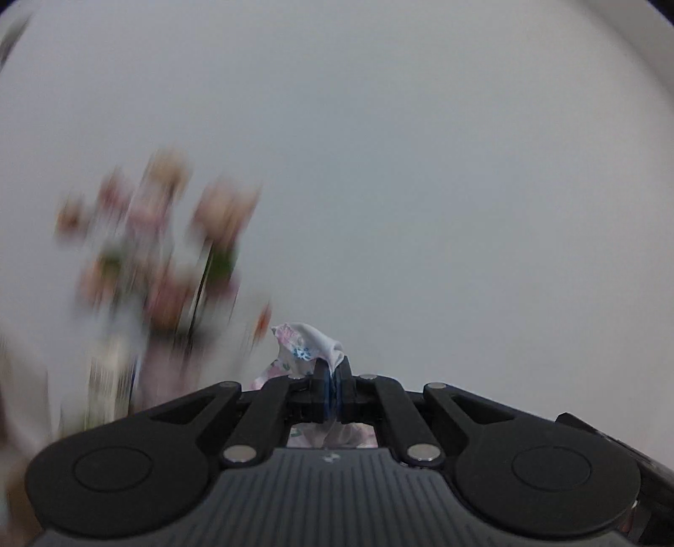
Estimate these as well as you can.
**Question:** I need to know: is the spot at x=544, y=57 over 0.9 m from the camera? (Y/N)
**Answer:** N.

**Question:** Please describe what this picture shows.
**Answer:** A black gripper holds a light cloth with a floral pattern in front of a plain pale wall, with a blurred arrangement of pink and peach flowers on the left.

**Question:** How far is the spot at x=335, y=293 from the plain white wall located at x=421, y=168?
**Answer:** About 0.294 m.

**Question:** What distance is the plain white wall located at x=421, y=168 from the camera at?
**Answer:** About 0.552 m.

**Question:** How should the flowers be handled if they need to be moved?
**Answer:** The flowers should be moved slowly and gently, supporting them from below and avoiding any pressure on the blooms.

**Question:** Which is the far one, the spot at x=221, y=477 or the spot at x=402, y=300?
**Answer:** The spot at x=402, y=300.

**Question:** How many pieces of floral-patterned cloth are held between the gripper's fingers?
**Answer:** There is one piece of floral-patterned cloth between the gripper's fingers.

